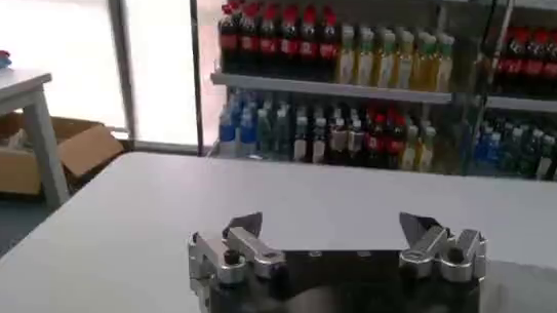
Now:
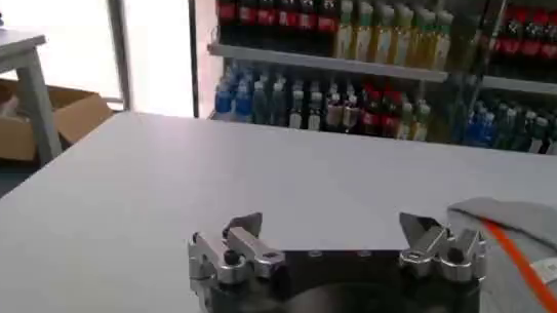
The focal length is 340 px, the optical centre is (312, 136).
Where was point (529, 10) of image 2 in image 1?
[530, 30]
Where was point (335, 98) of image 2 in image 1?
[339, 123]
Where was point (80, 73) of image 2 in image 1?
[86, 104]
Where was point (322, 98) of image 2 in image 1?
[326, 123]
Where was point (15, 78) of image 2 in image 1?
[23, 112]
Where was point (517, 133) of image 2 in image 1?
[525, 152]
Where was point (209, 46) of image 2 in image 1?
[213, 75]
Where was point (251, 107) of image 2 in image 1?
[255, 134]
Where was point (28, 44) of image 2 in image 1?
[35, 83]
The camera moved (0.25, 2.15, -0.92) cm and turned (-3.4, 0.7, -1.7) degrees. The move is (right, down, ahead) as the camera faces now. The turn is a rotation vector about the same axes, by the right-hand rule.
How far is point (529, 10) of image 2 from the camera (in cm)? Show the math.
Match in image 1: (530, 30)
Lens distortion: small
With the camera's turn undone = (530, 30) rotated by (3.4, -0.7, 1.7) degrees = (532, 15)
Parallax in y = 15 - 10 = 5 px, too small to triangulate
Depth ≈ 131.7 cm
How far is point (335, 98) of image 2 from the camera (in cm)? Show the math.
Match in image 1: (339, 123)
Lens distortion: small
With the camera's turn undone = (339, 123) rotated by (3.4, -0.7, 1.7) degrees = (336, 103)
Parallax in y = 103 - 98 = 5 px, too small to triangulate
Depth ≈ 131.1 cm
